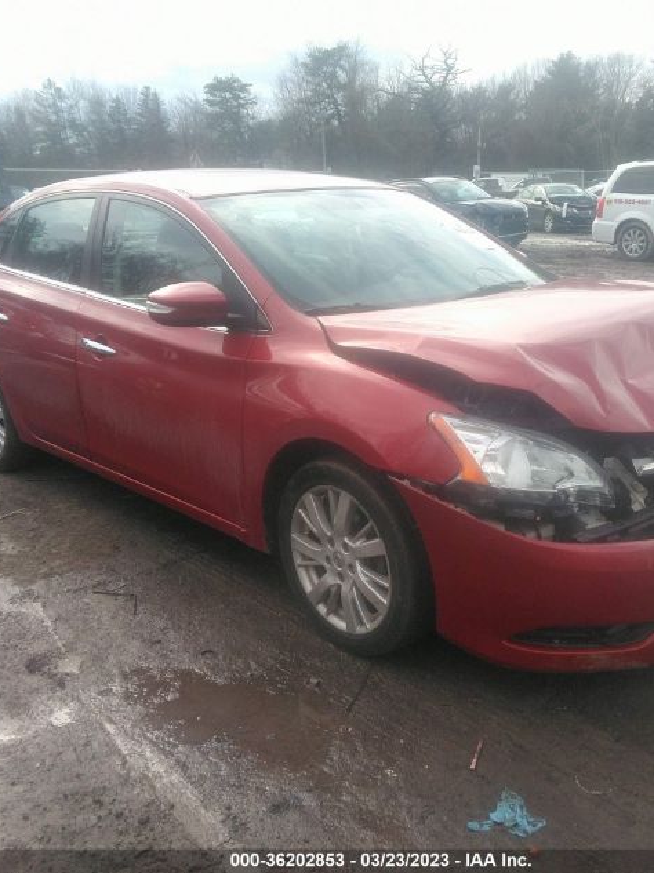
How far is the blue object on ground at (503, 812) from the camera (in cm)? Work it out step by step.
Edge pixels: (467, 824), (546, 823)
Real size: about 21.4 cm
Size in pixels = sqrt((546 - 467)^2 + (824 - 823)^2) = 79 px
Focal length: about 890 px
Depth = focal length * real size / size in pixels = 890 * 21.4 / 79 = 241.1 cm
